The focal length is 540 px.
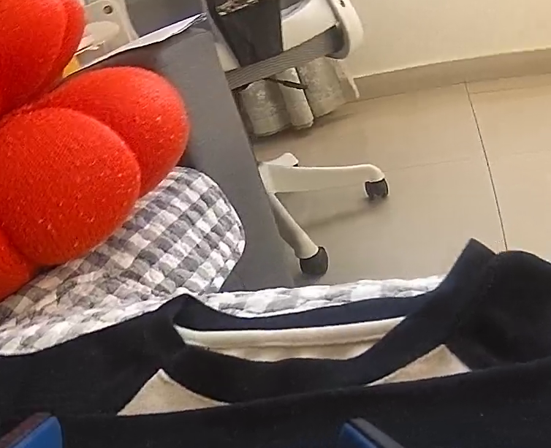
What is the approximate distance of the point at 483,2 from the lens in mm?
1806

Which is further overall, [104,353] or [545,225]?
[545,225]

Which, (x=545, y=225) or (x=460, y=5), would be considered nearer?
(x=545, y=225)

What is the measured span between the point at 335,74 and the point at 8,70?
5.206ft

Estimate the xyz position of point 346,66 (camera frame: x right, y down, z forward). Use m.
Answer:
(0.265, -0.575, 1.917)

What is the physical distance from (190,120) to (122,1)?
33.5cm

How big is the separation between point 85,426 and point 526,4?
207.3 centimetres

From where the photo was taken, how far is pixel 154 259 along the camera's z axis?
0.49 metres

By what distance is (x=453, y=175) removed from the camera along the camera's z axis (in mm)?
1302

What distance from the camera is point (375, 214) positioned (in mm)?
1231

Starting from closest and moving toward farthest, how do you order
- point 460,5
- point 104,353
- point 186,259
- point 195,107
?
point 104,353
point 186,259
point 195,107
point 460,5

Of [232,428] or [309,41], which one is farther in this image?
[309,41]

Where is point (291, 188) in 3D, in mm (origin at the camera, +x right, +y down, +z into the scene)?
(37, -81, 1251)

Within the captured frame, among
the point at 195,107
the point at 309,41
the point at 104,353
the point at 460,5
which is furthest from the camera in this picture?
the point at 460,5

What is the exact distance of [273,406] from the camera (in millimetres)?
191

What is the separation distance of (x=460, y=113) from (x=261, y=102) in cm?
69.7

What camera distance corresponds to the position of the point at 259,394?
203 millimetres

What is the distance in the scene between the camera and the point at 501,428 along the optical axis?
14.8 centimetres

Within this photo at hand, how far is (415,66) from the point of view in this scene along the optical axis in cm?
196.9

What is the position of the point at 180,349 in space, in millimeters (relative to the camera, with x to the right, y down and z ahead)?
(-43, 57, 242)

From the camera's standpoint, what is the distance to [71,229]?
0.39 m

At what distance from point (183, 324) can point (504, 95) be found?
175.1 centimetres

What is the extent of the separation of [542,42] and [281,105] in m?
1.04
